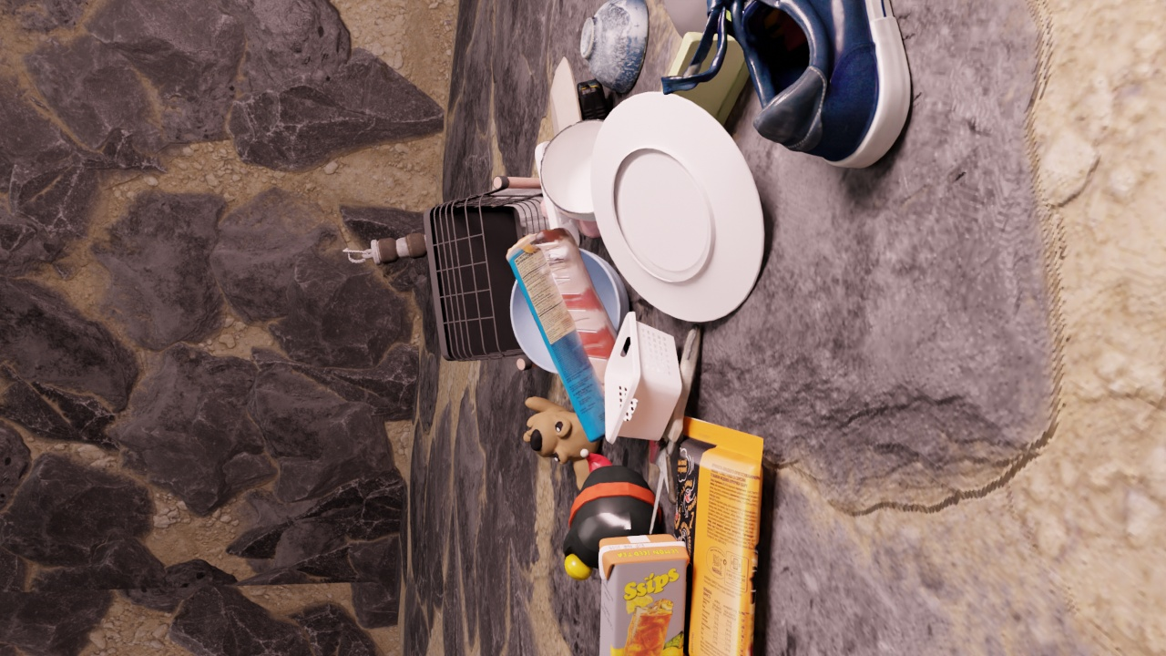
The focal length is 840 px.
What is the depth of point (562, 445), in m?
1.006
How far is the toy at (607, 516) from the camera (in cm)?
85.9
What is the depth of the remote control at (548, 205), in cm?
100.1
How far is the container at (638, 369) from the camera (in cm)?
79.7
